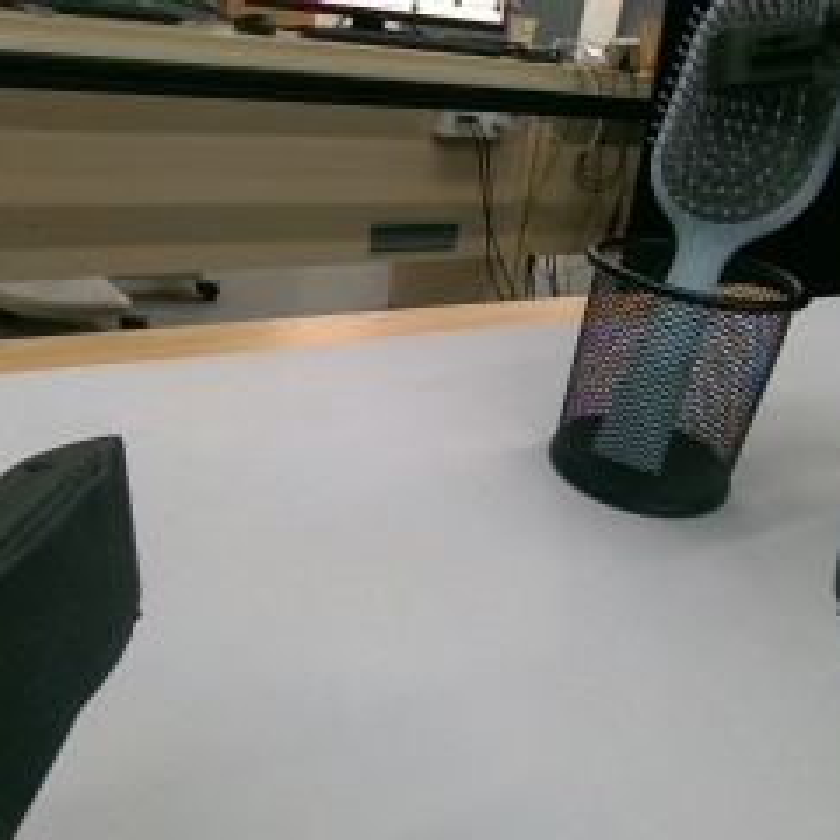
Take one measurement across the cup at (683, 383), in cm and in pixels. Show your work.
Real size ≈ 7.4 cm
Opposite edges: (576, 360), (757, 399)
Size in pixels = √((757 - 576)² + (399 - 360)²) = 185 px
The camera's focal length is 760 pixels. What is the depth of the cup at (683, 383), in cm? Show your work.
Distance from the camera = focal length · real size / size in pixels = 760 · 7.4 / 185 = 30.4 cm
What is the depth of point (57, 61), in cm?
93.0
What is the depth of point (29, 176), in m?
1.24
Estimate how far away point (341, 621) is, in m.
0.25
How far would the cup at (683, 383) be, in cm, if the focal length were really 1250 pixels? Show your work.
Distance from the camera = focal length · real size / size in pixels = 1250 · 7.4 / 185 = 50.0 cm
